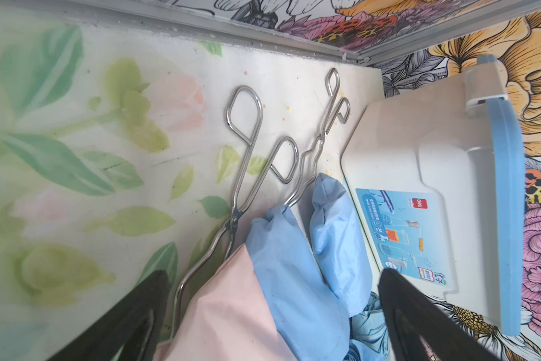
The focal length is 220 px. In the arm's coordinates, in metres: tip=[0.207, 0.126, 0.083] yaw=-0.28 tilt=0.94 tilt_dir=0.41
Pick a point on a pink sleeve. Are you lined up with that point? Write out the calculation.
Pink sleeve: at (220, 308)
Spot straight below the gripper: (190, 243)
Error right in the picture ≈ 0.001 m
Error up in the picture ≈ -0.026 m
Picture right, in the arm's axes = (cos(yaw), sin(yaw)) = (cos(-0.28), sin(-0.28)) = (0.961, -0.276)
Picture up, in the arm's axes = (-sin(yaw), cos(yaw)) = (0.276, 0.961)
Move = error right × picture right + error up × picture up = 0.001 × (0.961, -0.276) + (-0.026) × (0.276, 0.961) = (-0.006, -0.025) m
Target = tip + move = (0.207, 0.126) + (-0.006, -0.025) = (0.201, 0.101) m
Distance to move = √((-0.006)² + (-0.025)²) = 0.026 m
Lined up (within 0.02 m)? 0.026 ≥ 0.02, so no
